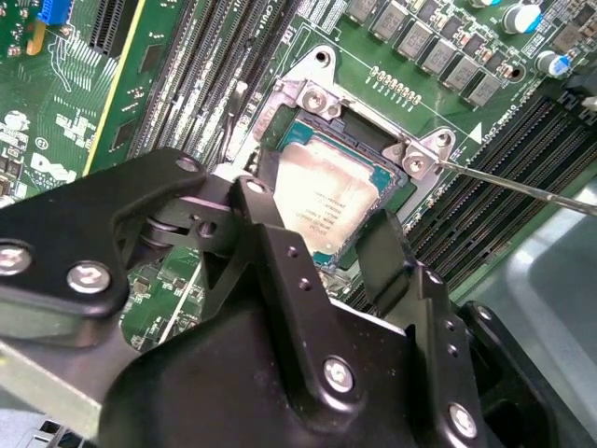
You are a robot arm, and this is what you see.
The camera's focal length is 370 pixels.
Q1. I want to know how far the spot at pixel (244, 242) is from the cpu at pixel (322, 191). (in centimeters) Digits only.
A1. 5.8

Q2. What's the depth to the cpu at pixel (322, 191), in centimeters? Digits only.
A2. 14.9

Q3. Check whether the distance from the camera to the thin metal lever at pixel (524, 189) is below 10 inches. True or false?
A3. true

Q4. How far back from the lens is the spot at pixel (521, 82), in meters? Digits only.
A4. 0.134

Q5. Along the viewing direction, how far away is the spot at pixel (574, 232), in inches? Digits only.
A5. 6.1

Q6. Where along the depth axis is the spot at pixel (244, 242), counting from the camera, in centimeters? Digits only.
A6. 9.9

